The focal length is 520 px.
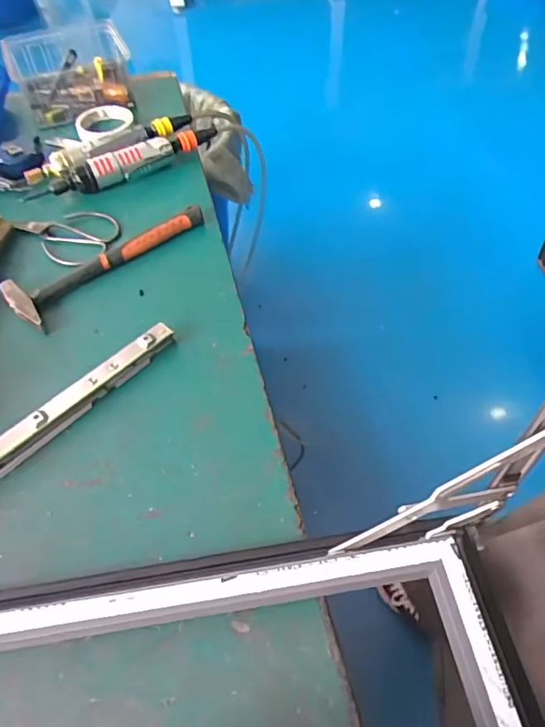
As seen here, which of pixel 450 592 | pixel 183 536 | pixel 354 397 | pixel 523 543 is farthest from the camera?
pixel 354 397

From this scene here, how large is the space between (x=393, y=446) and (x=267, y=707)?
1707 millimetres

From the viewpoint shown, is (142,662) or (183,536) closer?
(142,662)

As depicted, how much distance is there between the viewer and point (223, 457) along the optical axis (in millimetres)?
470

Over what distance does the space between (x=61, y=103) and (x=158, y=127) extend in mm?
194

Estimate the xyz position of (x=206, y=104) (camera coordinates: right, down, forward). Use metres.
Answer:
(-0.180, -0.707, 1.406)

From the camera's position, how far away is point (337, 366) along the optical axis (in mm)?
1907

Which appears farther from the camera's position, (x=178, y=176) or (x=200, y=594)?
(x=178, y=176)

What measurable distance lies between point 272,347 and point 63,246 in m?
1.07

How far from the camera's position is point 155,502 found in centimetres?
44.5

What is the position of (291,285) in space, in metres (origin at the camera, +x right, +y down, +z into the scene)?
(0.068, -0.284, 1.869)

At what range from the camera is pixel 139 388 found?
1.695ft

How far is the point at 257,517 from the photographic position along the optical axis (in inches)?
16.89

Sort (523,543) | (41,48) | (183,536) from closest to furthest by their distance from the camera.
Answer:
1. (183,536)
2. (523,543)
3. (41,48)

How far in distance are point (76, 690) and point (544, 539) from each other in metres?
0.41

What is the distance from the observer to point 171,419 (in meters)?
0.50

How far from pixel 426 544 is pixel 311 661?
0.12 meters

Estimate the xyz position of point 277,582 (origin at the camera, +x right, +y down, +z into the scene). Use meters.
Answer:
(0.004, 0.158, 0.371)

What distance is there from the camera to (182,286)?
1.999 ft

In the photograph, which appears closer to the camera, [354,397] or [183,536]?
[183,536]

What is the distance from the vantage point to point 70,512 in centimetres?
44.6

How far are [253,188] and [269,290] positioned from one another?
55.0 centimetres

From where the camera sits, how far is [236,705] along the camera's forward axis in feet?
1.16
